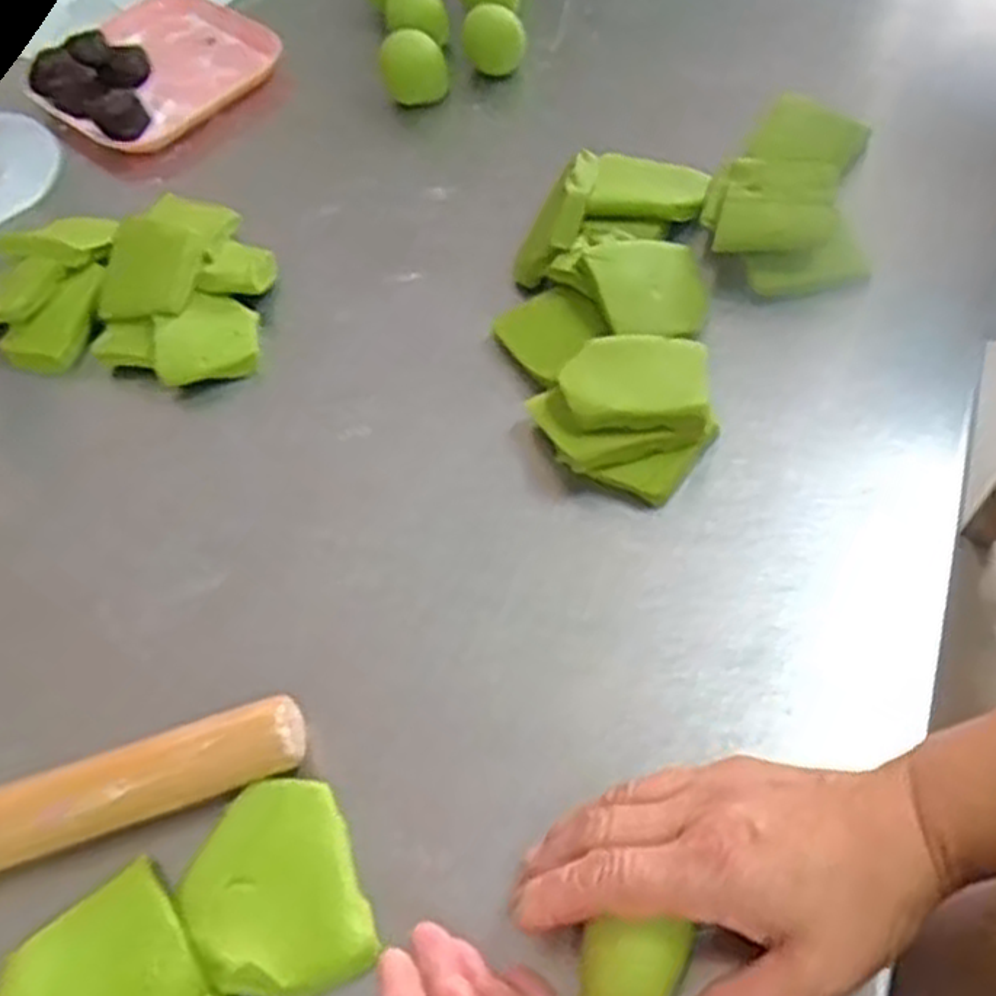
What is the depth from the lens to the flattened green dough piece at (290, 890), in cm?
40.7
